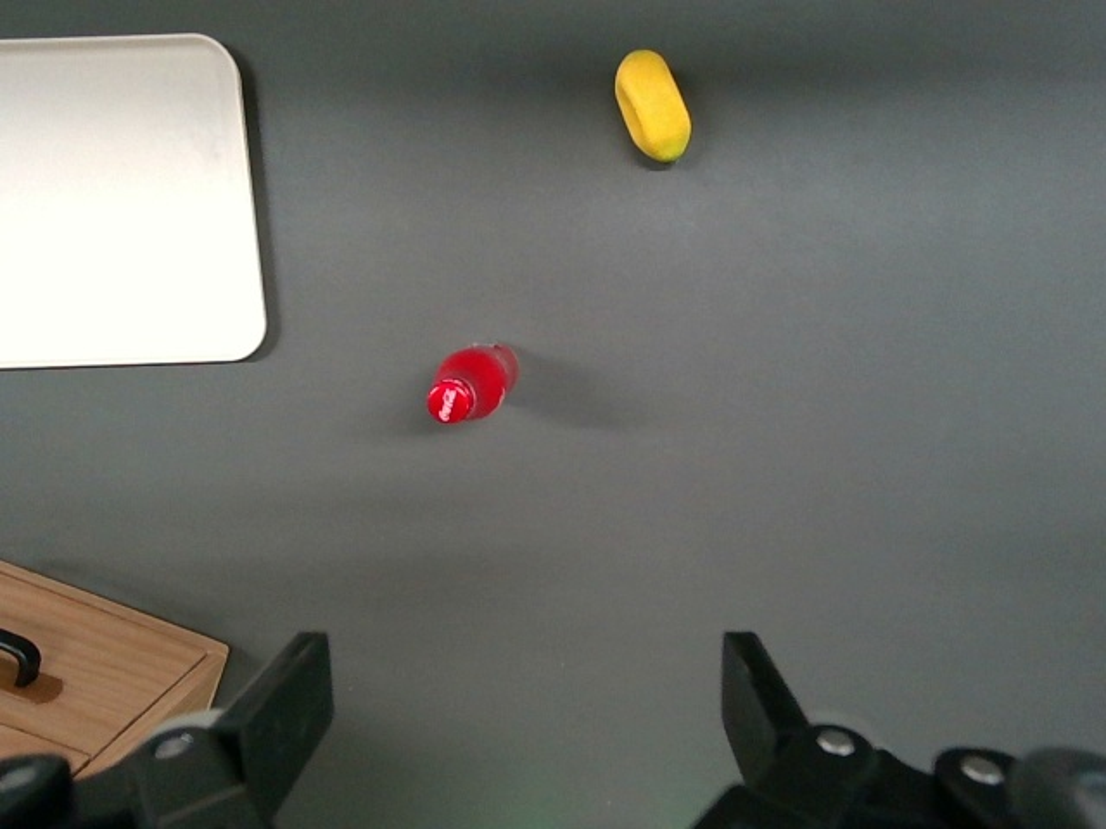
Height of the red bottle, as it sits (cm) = 17.0
